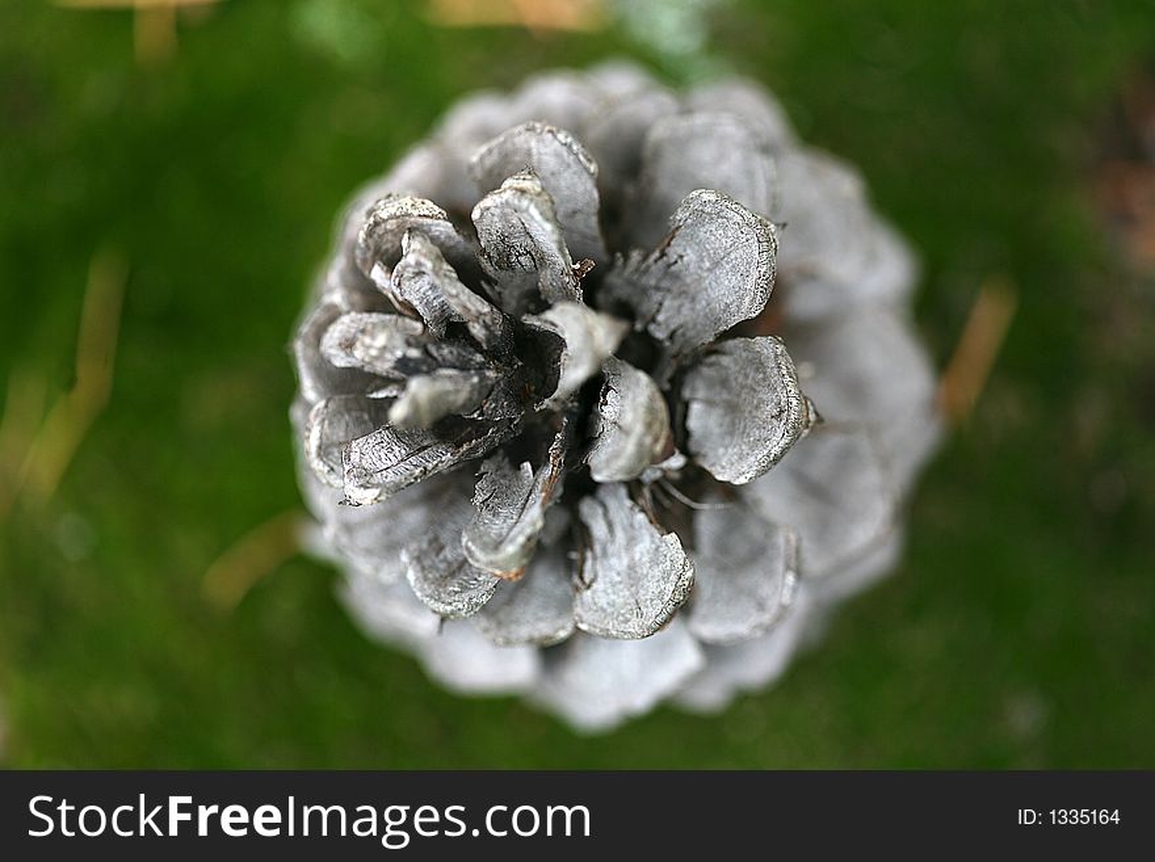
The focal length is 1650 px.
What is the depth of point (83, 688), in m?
0.19
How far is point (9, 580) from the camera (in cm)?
18.8
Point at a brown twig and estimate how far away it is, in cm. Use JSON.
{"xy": [977, 349], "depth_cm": 18.0}
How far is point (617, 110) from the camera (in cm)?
14.0
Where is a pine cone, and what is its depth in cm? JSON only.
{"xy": [609, 396], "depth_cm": 12.2}
